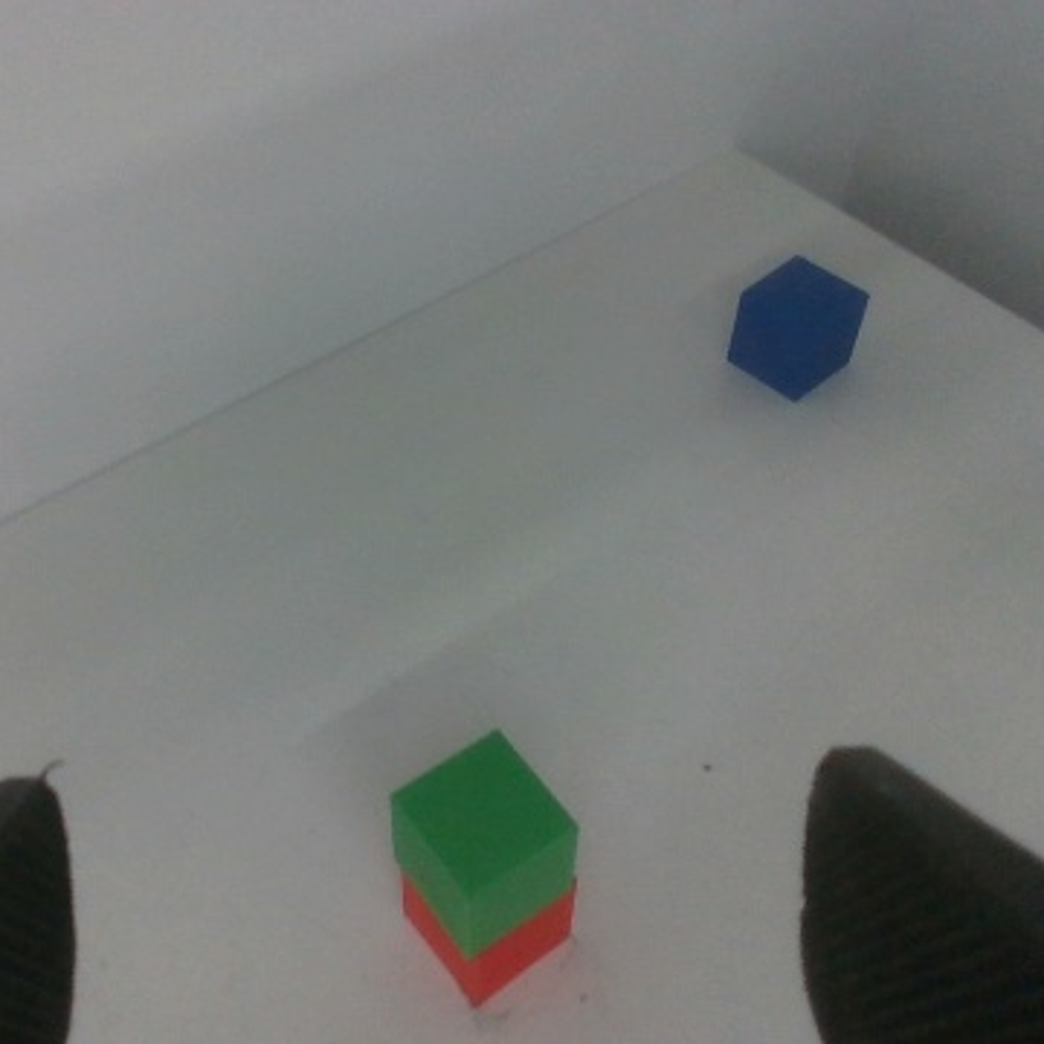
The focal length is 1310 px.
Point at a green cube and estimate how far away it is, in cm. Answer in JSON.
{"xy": [482, 819], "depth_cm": 47.6}
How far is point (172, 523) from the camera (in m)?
0.73
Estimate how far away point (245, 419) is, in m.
0.78
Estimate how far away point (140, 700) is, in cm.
65.1
